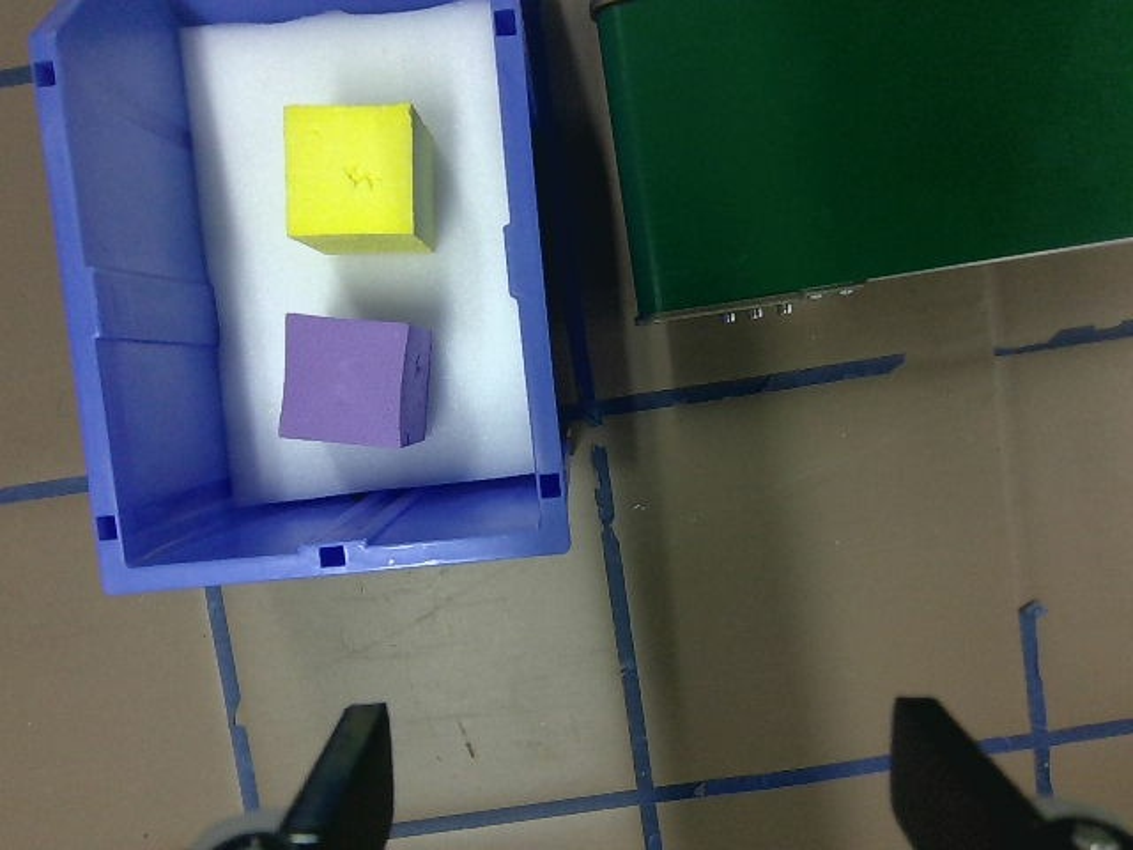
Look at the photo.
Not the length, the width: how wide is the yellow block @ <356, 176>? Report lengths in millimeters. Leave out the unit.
61
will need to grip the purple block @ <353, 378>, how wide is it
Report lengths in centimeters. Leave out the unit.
7.4
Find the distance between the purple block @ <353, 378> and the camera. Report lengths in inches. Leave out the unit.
15.5
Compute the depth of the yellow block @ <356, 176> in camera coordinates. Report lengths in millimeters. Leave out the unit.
383
